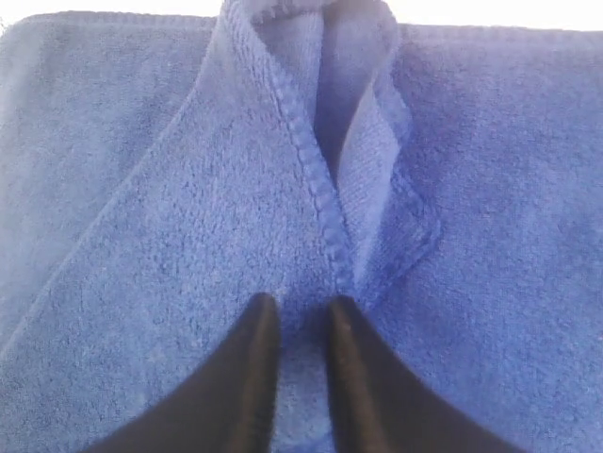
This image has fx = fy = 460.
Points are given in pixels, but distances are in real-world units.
A straight line from the spot at [291, 95] to the spot at [418, 364] would be 87 millimetres long.
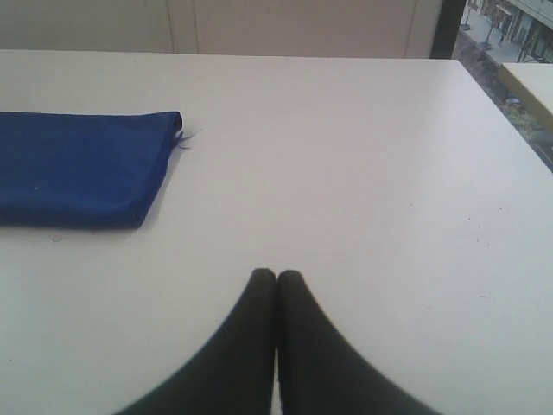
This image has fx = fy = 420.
A straight line from the spot at [152, 142] to the spot at [143, 278] would be 178 millimetres long.
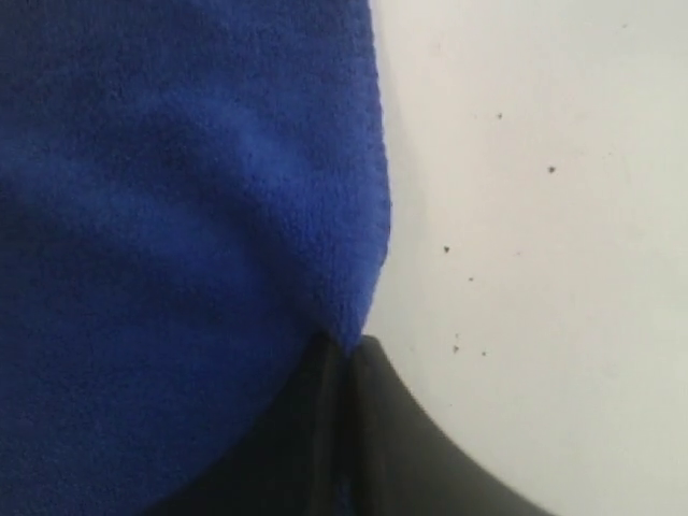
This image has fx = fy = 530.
A straight line from the spot at [407, 324] to the spot at [532, 162] would be 56 millimetres long.
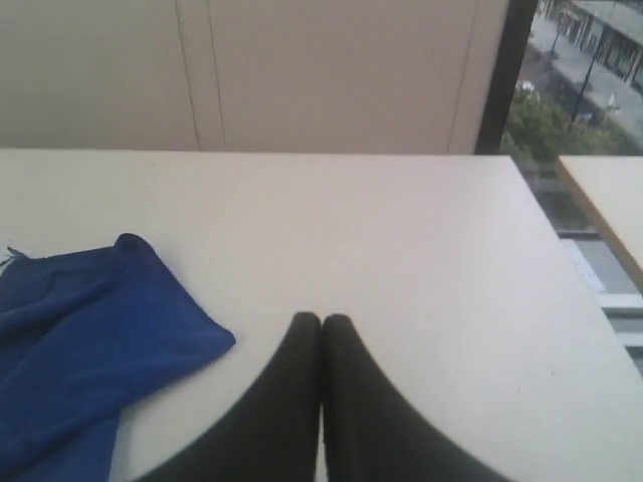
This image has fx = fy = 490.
A straight line from the spot at [445, 316] to the spot at [483, 401] would be 90 millimetres long.
